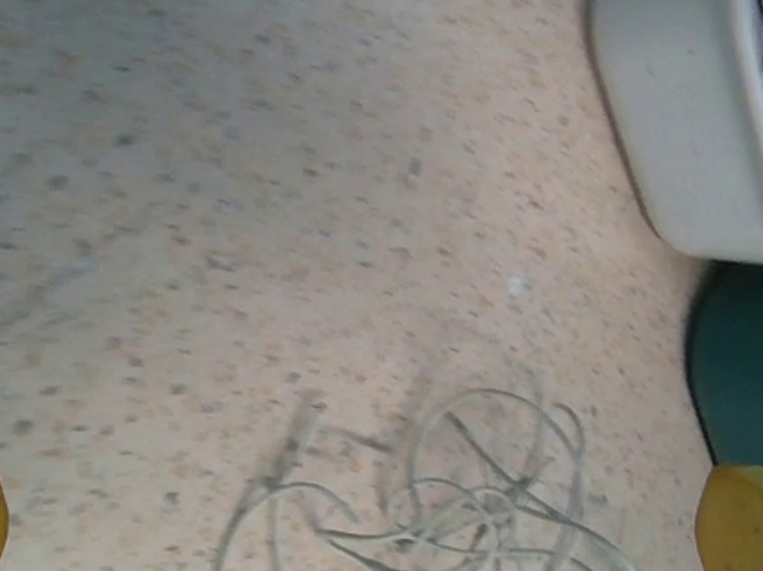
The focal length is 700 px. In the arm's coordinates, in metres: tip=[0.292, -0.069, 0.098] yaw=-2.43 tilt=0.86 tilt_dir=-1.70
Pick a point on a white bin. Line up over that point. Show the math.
White bin: at (735, 190)
Where the gripper would land: (103, 408)
Gap right in the picture: about 0.217 m
Gap up in the picture: about 0.064 m
Picture right, in the arm's axes = (cos(yaw), sin(yaw)) = (cos(-2.43), sin(-2.43)) = (-0.757, -0.653)
Picture up, in the arm's axes = (-sin(yaw), cos(yaw)) = (0.653, -0.757)
Move = gap right * picture right + gap up * picture up = 0.217 * (-0.757, -0.653) + 0.064 * (0.653, -0.757) = (-0.122, -0.190) m
Goal = tip + move = (0.292, -0.069) + (-0.122, -0.190) = (0.170, -0.259) m
Distance to move = sqrt((-0.122)^2 + (-0.190)^2) = 0.226 m
Lined up before the move (within 0.02 m)? 0.226 >= 0.02, so no
